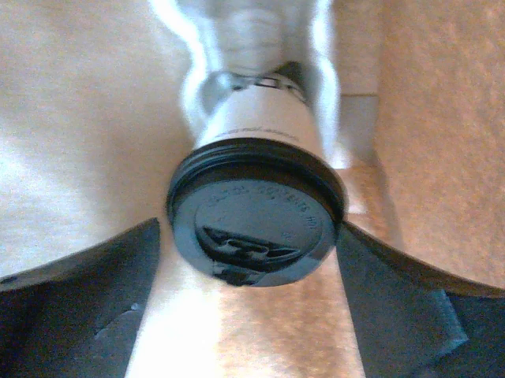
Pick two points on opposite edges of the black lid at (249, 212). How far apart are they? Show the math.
Real size ≈ 7.2 cm
Endpoints: (168, 212), (342, 212)
Apparent size = 342 − 168 = 174 px
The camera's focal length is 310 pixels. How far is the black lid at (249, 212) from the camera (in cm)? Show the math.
Distance = focal length × real size ÷ apparent size = 310 × 7.2 ÷ 174 = 12.8 cm
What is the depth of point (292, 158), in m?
0.119
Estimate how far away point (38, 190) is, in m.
0.248
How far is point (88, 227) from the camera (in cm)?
28.6
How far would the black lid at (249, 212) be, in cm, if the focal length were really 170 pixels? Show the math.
Distance = focal length × real size ÷ apparent size = 170 × 7.2 ÷ 174 = 7.0 cm
